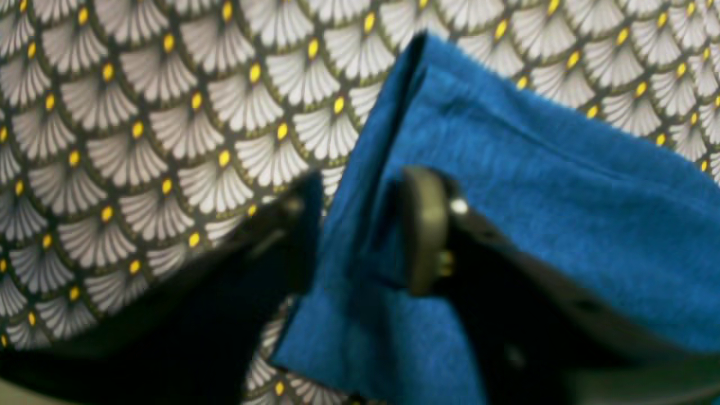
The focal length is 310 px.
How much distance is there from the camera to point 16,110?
5.06 inches

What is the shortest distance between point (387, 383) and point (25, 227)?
17.7cm

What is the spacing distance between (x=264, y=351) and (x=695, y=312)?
219 mm

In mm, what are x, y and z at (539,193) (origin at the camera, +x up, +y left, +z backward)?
(5, -79, -139)

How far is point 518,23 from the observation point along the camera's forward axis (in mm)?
145

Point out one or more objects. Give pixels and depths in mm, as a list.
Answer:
- shirt [562,225]: 143 mm

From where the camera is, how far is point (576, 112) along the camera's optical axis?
0.141 meters

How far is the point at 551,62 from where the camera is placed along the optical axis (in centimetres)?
14.7

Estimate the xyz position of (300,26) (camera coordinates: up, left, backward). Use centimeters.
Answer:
(8.0, 2.9, -13.6)

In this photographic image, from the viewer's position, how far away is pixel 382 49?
141mm

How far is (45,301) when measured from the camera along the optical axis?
5.38 inches

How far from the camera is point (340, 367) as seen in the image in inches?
5.55

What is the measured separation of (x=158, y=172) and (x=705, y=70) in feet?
0.902

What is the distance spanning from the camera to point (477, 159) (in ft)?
0.425

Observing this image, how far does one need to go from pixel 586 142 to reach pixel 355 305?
132 millimetres
